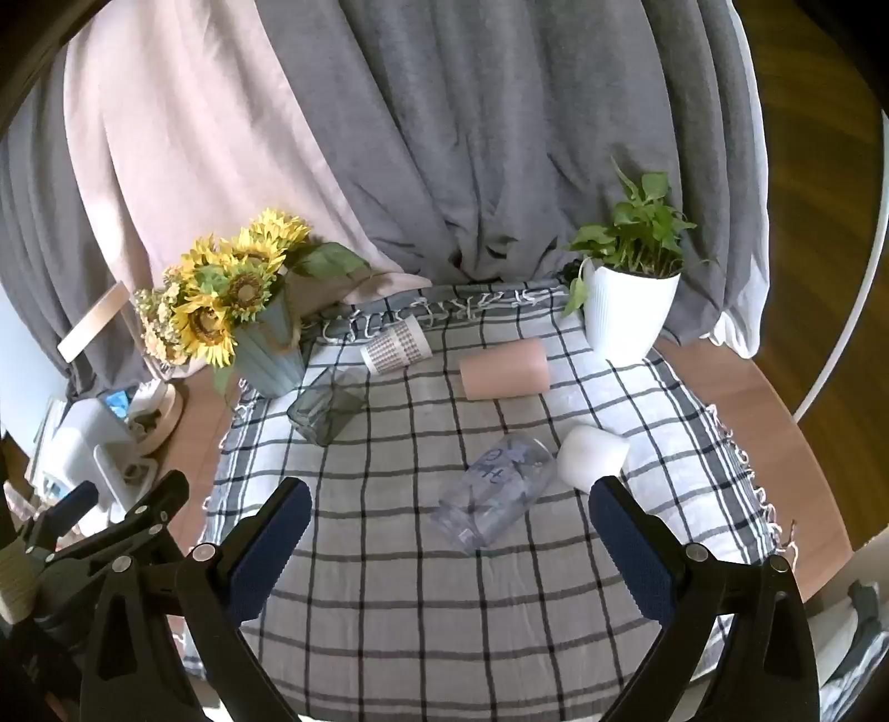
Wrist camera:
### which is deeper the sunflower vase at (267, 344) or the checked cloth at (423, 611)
the sunflower vase

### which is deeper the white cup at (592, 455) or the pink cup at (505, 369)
the pink cup

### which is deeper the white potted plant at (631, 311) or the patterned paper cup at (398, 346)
the patterned paper cup

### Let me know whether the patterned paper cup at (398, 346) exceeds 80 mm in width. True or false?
false

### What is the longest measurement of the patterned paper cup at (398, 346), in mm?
93 mm

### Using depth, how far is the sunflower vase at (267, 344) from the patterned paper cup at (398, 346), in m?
0.190 m

